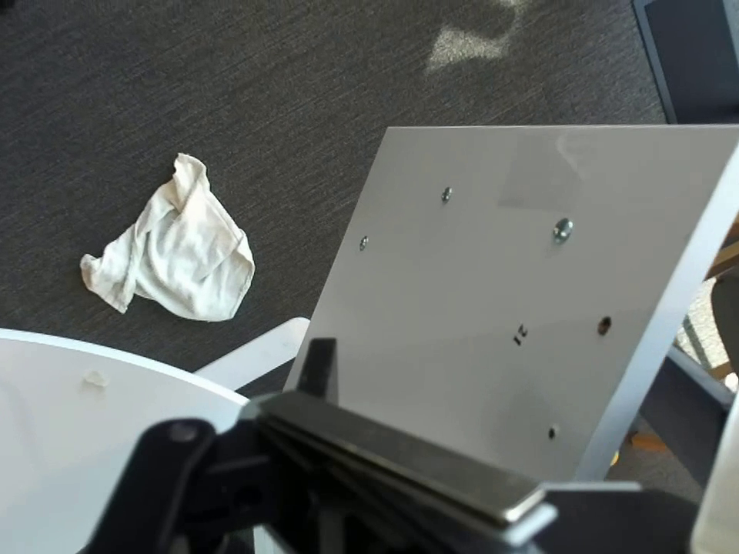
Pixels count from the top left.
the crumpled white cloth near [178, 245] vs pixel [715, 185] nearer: pixel [715, 185]
